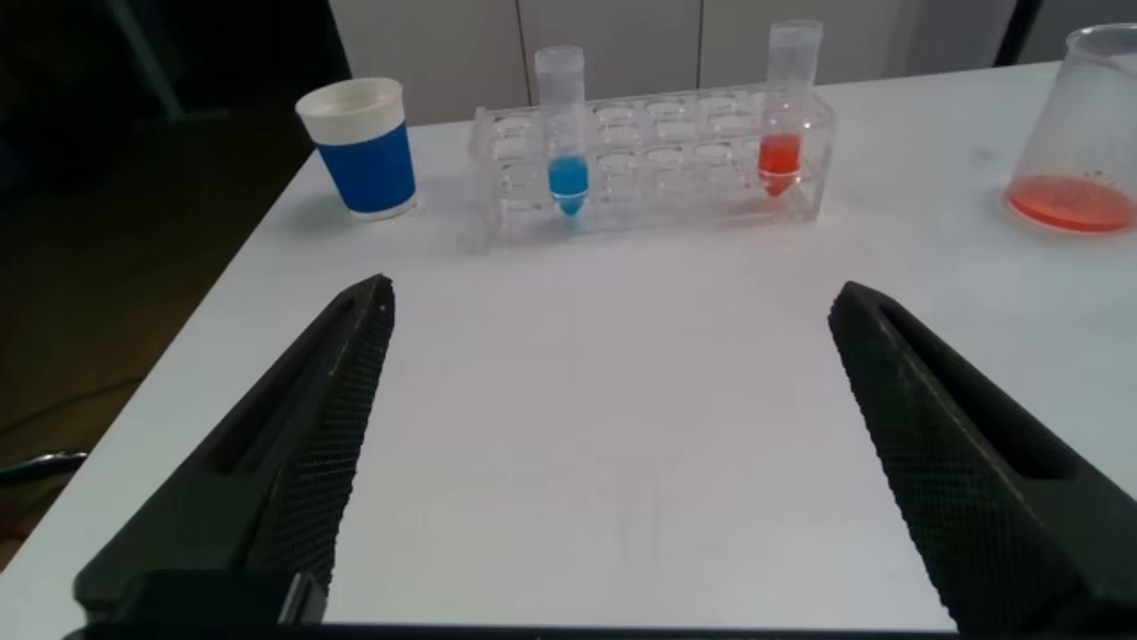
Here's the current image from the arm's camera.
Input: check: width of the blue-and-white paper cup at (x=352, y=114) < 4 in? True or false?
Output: True.
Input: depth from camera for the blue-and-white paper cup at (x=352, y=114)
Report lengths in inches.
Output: 15.8
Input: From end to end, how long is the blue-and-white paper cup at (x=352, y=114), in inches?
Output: 4.2
